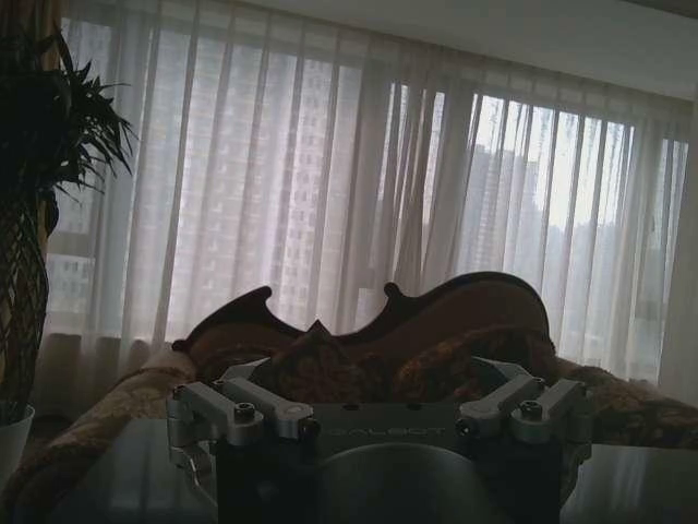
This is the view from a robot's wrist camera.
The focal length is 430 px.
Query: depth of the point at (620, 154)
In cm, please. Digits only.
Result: 276
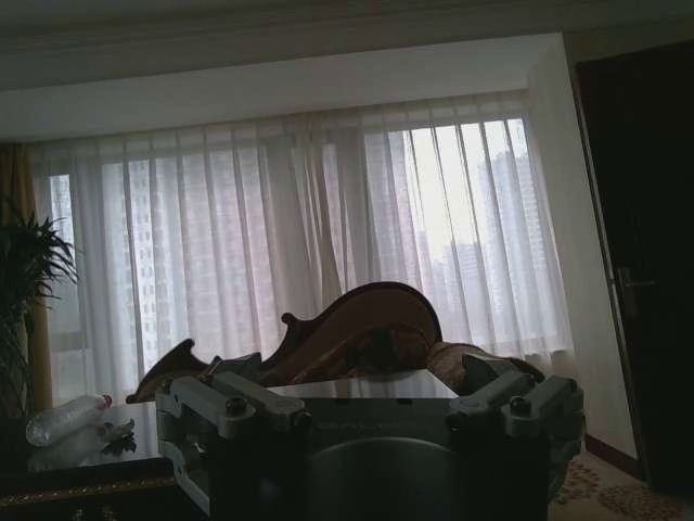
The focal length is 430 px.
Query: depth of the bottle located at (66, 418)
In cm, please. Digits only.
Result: 78
